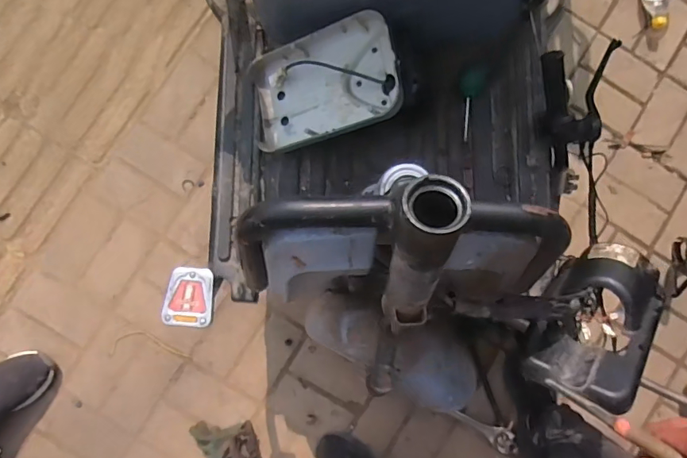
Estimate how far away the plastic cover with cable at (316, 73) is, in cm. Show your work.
Edge pixels: (258, 102), (397, 58)
Physical span ≈ 22.9 cm
Apparent span = √((397 - 258)² + (102 - 58)²) = 146 px
Focal length ≈ 460 px
Distance from the camera = focal length · physical span / apparent span = 460 · 22.9 / 146 = 72.2 cm
